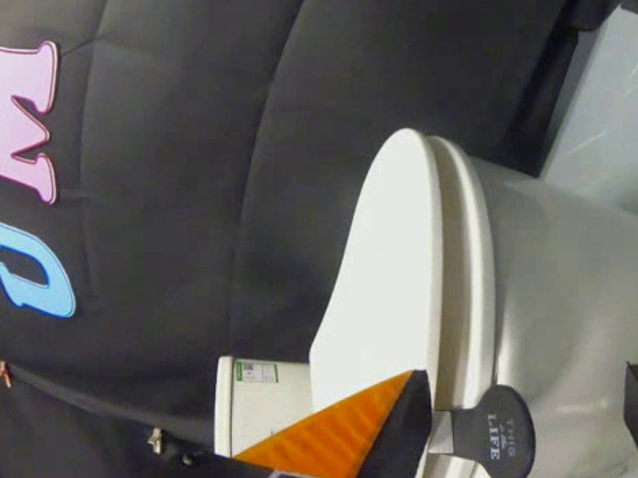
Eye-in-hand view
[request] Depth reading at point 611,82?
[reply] about 59.3 centimeters
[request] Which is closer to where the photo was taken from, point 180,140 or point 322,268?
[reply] point 180,140
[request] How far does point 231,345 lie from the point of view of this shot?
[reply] about 110.9 centimeters
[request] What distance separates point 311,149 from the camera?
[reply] about 76.1 centimeters
